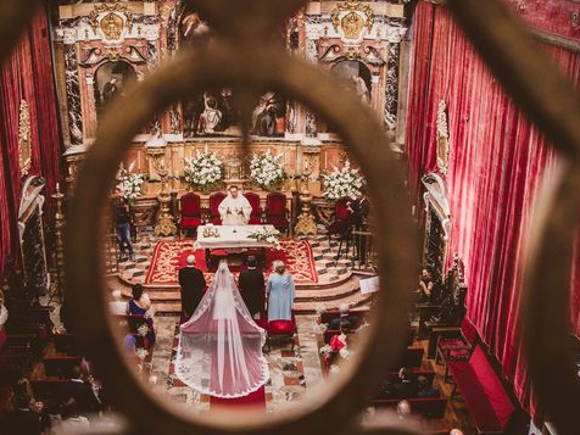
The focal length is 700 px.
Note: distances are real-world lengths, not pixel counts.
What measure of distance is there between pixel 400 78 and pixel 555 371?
52.5 ft

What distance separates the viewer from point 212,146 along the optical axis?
1711cm

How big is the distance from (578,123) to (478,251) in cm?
1056

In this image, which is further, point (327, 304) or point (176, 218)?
point (176, 218)

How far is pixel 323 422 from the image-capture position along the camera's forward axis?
766 millimetres

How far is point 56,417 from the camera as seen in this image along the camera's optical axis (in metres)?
8.60

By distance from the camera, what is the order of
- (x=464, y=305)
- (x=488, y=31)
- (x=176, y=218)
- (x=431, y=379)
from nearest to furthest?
(x=488, y=31) < (x=431, y=379) < (x=464, y=305) < (x=176, y=218)

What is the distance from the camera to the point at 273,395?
10.8 meters

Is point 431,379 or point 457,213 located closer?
point 431,379

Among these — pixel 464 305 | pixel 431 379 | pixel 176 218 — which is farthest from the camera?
pixel 176 218

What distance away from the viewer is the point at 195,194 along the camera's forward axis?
1687 cm

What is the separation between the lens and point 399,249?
732mm

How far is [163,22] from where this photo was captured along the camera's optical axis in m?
16.2

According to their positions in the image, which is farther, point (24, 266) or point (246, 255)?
point (246, 255)

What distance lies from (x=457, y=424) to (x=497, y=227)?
289 cm

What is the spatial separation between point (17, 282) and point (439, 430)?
701cm

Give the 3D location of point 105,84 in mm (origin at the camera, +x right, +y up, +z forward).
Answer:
(-4359, 3136, 16418)

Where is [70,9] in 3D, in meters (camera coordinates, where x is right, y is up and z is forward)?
(-4.90, 4.64, 15.49)

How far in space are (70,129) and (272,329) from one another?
7390mm

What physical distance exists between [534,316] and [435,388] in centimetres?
1006

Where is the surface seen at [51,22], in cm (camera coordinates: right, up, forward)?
(-531, 434, 1546)

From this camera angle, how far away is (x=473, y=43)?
30.1 inches

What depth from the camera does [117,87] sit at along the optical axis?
1655 centimetres
